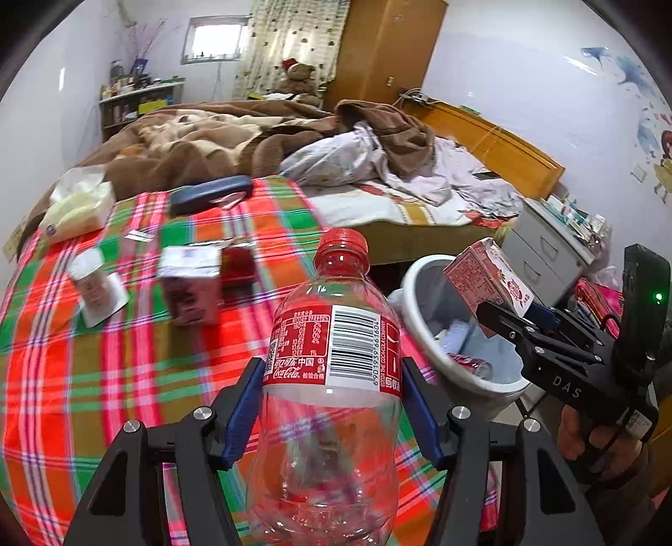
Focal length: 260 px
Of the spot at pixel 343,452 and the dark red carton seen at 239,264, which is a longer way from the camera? the dark red carton seen at 239,264
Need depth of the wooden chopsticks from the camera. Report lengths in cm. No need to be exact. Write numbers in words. wooden chopsticks not found
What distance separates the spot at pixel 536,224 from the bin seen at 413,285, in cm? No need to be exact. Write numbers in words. ninety-one centimetres
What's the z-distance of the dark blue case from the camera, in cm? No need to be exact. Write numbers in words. thirty-four centimetres
